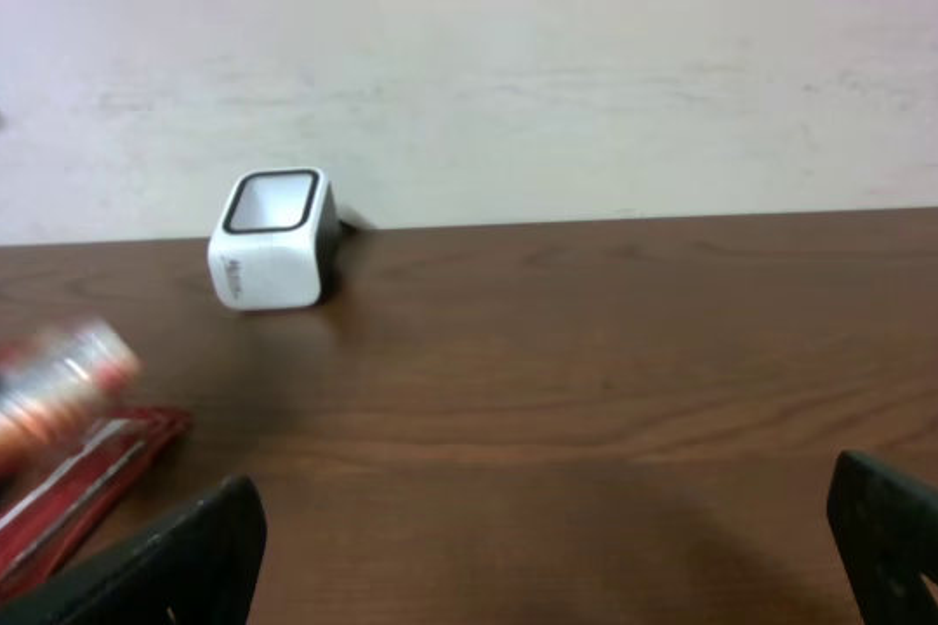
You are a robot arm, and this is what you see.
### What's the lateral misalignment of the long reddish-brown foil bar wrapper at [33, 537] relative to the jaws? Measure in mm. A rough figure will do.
Left 237 mm.

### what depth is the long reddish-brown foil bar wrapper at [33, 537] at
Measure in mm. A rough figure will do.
Roughly 265 mm.

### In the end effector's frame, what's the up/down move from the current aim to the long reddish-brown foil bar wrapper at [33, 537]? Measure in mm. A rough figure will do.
Down 137 mm.

